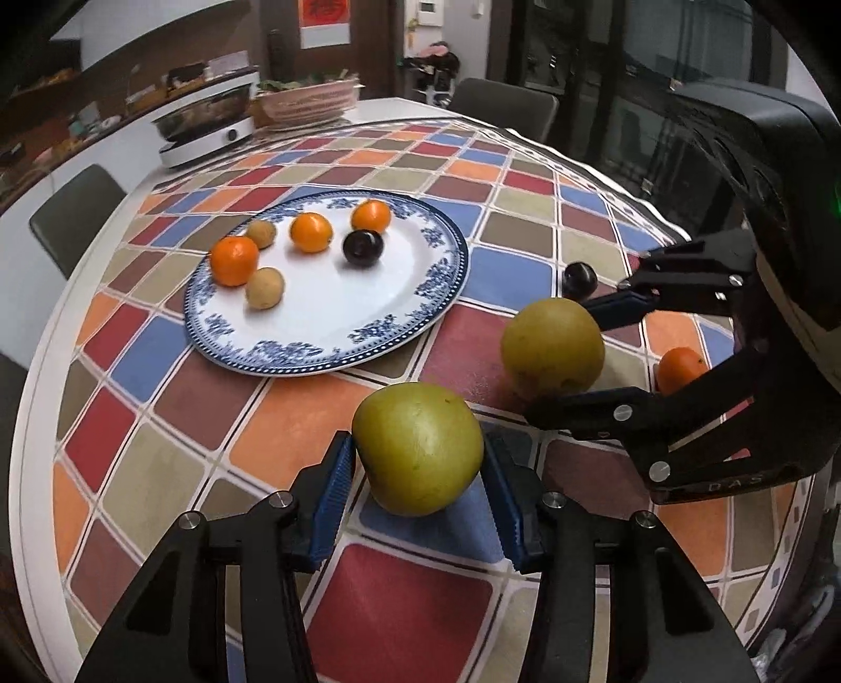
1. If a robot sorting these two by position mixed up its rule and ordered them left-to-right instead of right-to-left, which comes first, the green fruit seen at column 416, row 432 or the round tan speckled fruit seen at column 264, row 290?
The round tan speckled fruit
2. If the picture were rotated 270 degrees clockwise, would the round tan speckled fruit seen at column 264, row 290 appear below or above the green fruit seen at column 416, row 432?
Below
